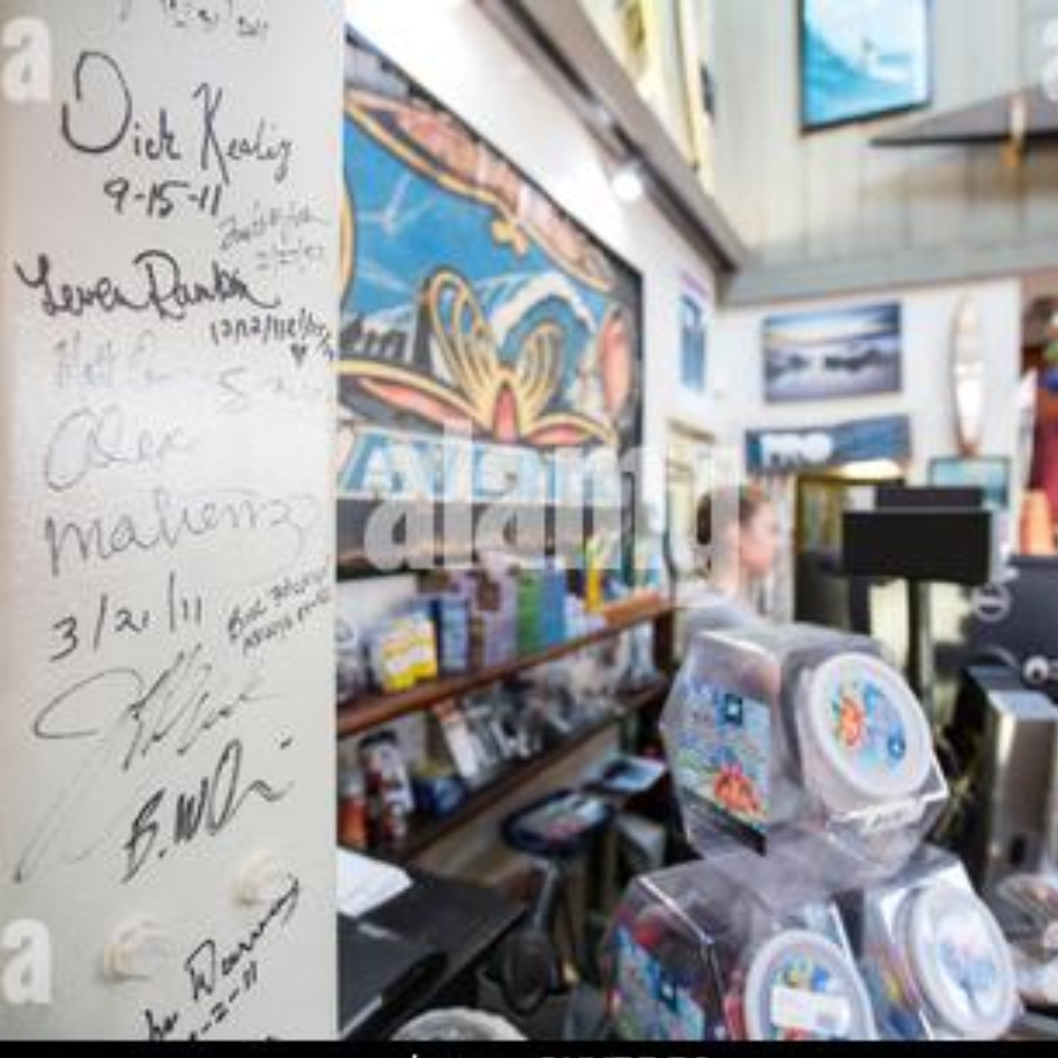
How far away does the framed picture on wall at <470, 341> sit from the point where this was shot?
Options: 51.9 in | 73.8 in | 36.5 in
73.8 in
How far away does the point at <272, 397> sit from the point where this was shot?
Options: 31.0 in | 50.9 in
31.0 in
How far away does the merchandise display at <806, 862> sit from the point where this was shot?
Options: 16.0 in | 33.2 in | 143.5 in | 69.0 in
33.2 in
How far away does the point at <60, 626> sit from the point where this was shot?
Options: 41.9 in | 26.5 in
26.5 in
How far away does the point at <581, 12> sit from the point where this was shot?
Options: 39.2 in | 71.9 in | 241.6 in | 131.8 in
71.9 in
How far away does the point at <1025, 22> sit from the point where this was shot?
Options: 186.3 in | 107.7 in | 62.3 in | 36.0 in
36.0 in
